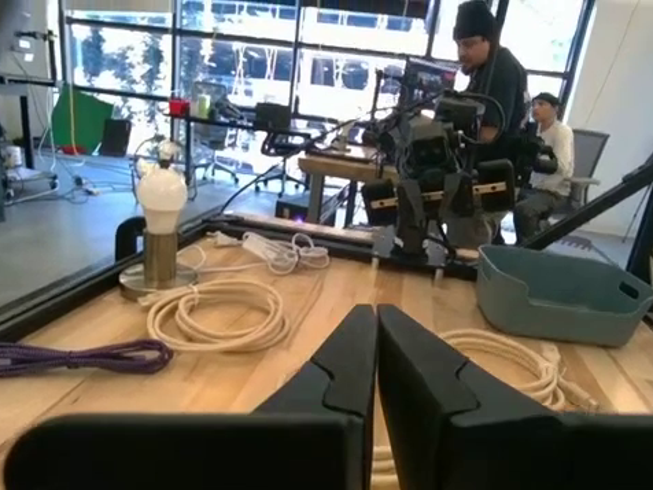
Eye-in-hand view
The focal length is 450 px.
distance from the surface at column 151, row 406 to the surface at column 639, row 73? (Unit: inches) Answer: around 191.2 inches
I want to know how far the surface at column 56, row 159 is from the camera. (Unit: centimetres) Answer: around 470.6 centimetres
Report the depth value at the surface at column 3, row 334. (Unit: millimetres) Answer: around 419 millimetres
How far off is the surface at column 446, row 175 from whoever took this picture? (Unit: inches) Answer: around 21.9 inches
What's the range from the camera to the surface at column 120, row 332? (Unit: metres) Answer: around 0.468 metres
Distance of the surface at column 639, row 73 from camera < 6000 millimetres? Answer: yes
